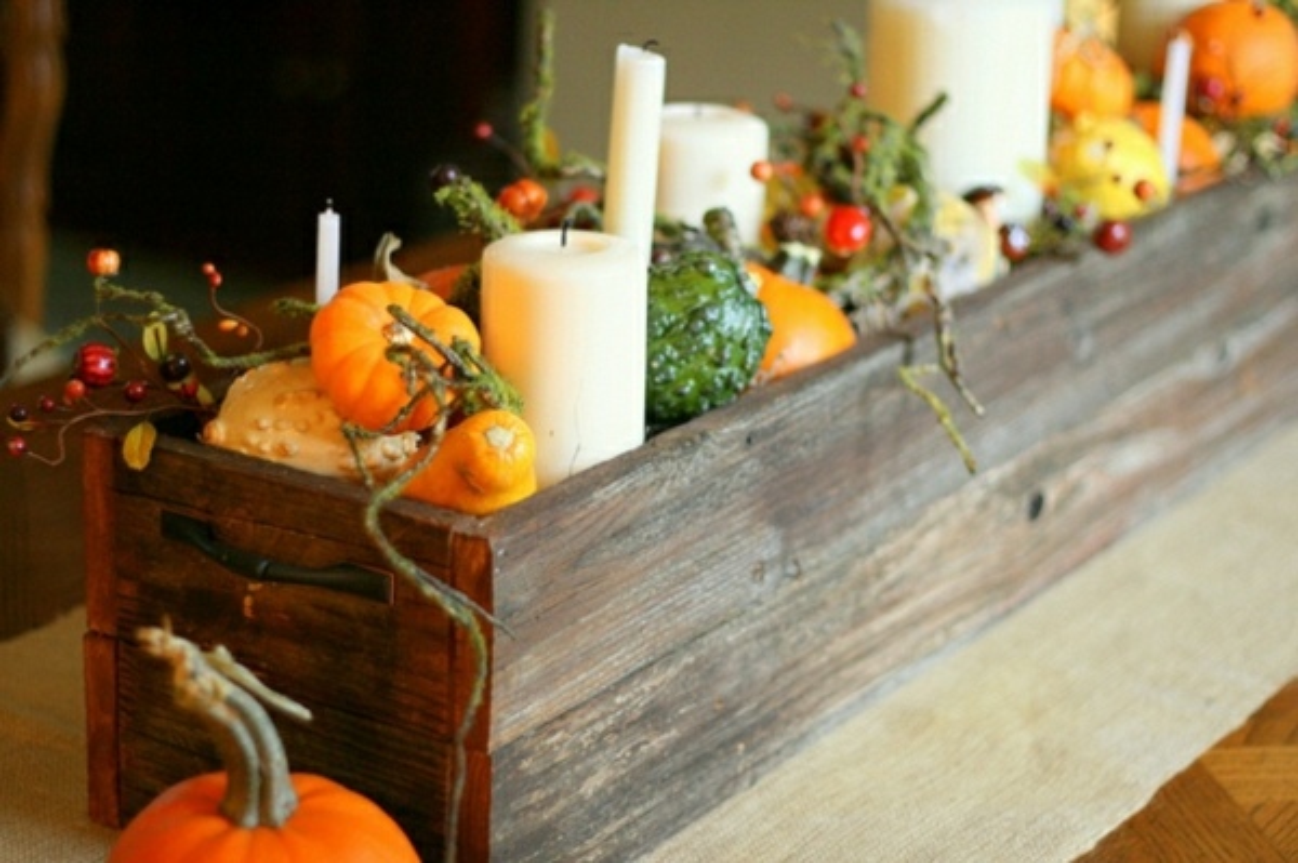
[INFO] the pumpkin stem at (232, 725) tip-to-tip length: 0.10 metres
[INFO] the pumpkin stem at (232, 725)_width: 0.04 metres
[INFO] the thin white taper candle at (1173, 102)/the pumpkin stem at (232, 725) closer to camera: the pumpkin stem
